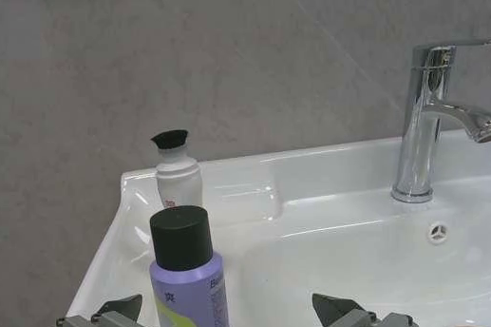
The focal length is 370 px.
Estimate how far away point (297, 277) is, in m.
0.458
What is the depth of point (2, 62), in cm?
48.1
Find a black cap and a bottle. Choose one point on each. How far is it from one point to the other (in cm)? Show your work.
Black cap: at (172, 139), depth: about 32.0 cm
Bottle: at (179, 172), depth: about 32.0 cm
Gap in the image plane: about 2.9 cm
Depth gap = 32.0 - 32.0 = 0.0 cm
Distance = sqrt(gap in the image plane^2 + depth gap^2) = sqrt(2.9^2 + 0.0^2) = 2.9 cm
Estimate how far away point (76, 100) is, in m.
0.502
